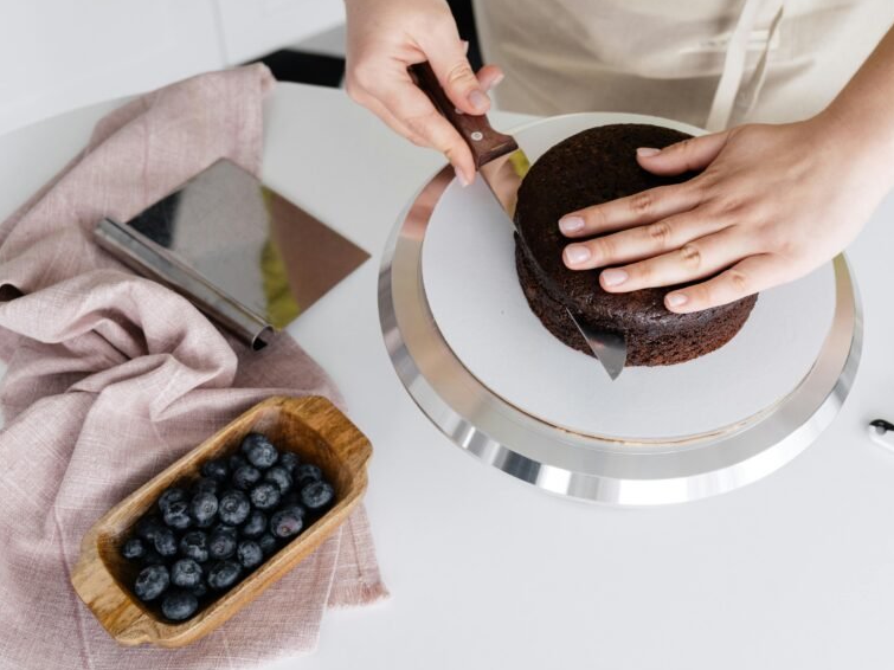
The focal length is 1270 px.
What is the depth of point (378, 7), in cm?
86.6
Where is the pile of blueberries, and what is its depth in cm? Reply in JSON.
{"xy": [223, 524], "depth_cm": 73.3}
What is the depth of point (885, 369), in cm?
85.6
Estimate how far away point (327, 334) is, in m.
0.883
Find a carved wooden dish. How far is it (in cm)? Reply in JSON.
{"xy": [284, 432], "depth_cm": 78.3}
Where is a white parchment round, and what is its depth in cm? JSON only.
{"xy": [574, 375], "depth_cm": 78.5}
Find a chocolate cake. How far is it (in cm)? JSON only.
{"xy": [580, 289], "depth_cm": 77.7}
